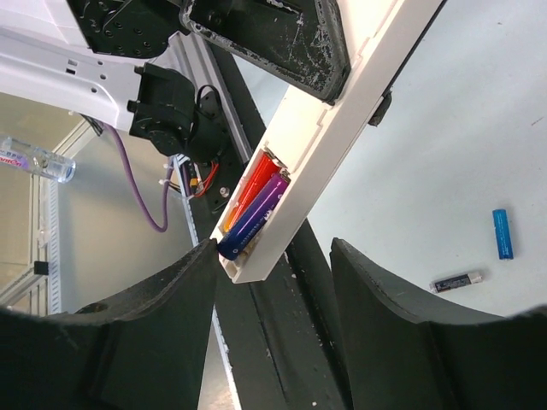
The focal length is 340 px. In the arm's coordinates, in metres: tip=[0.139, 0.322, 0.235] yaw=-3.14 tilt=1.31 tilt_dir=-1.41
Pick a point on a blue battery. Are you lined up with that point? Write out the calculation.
Blue battery: at (500, 213)
Spot straight below the gripper: (274, 244)
Offset right in the image ≈ 0.103 m
Offset up in the image ≈ 0.061 m
Image right, in the arm's axes = (cos(yaw), sin(yaw)) = (cos(-3.14), sin(-3.14)) = (-1.000, -0.002)
Image up, in the arm's axes = (-sin(yaw), cos(yaw)) = (0.002, -1.000)
Move = offset right × image right + offset up × image up = 0.103 × (-1.000, -0.002) + 0.061 × (0.002, -1.000) = (-0.103, -0.061) m
New position = tip + move = (0.139, 0.322) + (-0.103, -0.061) = (0.036, 0.261) m
Length of the move = √((-0.103)² + (-0.061)²) = 0.120 m
Lined up (within 0.02 m)? 0.120 ≥ 0.02, so no
